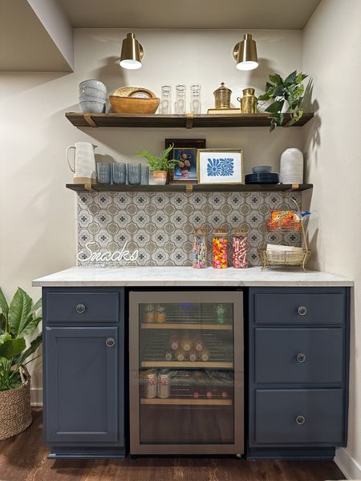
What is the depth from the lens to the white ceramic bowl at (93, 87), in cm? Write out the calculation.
Opposite edges: (78, 85), (106, 88)
Actual size across the view ≈ 18.8 cm
Size in the image = √((106 - 78)² + (88 - 85)²) = 28 px
Focal length ≈ 330 px
Distance from the camera = focal length · actual size / size in the image = 330 · 18.8 / 28 = 221.6 cm
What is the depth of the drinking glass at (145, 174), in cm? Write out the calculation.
Opposite edges: (145, 165), (145, 185)
Actual size across the view ≈ 13.9 cm
Size in the image = 185 - 165 = 20 px
Distance from the camera = focal length · actual size / size in the image = 330 · 13.9 / 20 = 229.3 cm
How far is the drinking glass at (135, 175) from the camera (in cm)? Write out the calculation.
Opposite edges: (134, 163), (134, 185)
Actual size across the view ≈ 14.7 cm
Size in the image = 185 - 163 = 22 px
Distance from the camera = focal length · actual size / size in the image = 330 · 14.7 / 22 = 220.5 cm
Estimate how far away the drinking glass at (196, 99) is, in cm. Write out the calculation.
Opposite edges: (195, 84), (195, 114)
Actual size across the view ≈ 21.3 cm
Size in the image = 114 - 84 = 30 px
Distance from the camera = focal length · actual size / size in the image = 330 · 21.3 / 30 = 234.3 cm
